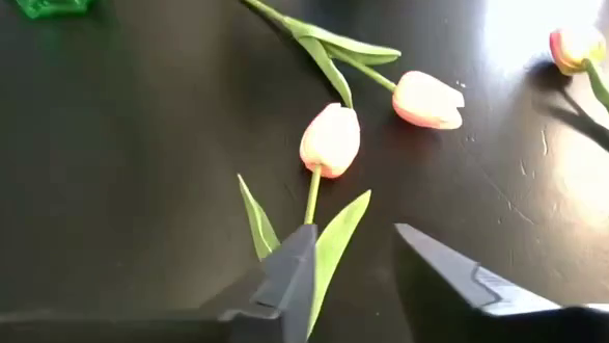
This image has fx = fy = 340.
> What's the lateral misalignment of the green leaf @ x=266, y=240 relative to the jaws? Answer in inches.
Centering the tool tip on the green leaf @ x=266, y=240 calls for a sideways translation of 1.8 inches to the left.
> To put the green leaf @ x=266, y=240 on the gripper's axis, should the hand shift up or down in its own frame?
In the end effector's frame, pointing straight at the green leaf @ x=266, y=240 requires the gripper to move down.
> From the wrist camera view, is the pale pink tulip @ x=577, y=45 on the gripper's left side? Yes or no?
No.
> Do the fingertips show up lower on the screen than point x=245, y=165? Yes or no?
Yes.
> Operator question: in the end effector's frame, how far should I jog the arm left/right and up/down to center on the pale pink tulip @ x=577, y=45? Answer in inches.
To line the gripper up with the pale pink tulip @ x=577, y=45 in its own frame, it should move 7.5 inches to the right and 2.6 inches up.
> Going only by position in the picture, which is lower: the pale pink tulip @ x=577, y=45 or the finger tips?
The finger tips are lower in the picture.
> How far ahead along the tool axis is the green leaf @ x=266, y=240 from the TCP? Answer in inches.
Projected onto the approach axis, the distance from the fingertips to the green leaf @ x=266, y=240 comes to 2.7 inches.
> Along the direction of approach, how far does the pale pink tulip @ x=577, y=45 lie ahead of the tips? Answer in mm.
Along where the gripper points, the separation between its tips and the pale pink tulip @ x=577, y=45 is 200 millimetres.
